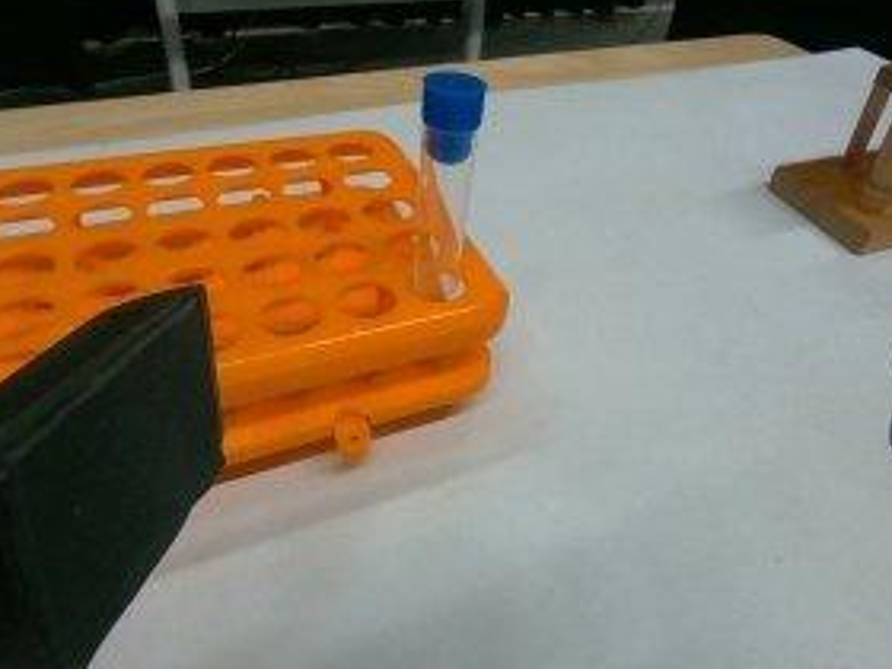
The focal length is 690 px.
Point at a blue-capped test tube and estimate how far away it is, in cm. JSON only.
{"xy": [453, 87], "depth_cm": 17.3}
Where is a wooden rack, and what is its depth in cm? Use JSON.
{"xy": [839, 189], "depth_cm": 36.5}
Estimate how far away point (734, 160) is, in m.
0.41
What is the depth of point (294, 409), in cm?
20.3
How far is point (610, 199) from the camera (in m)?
0.36
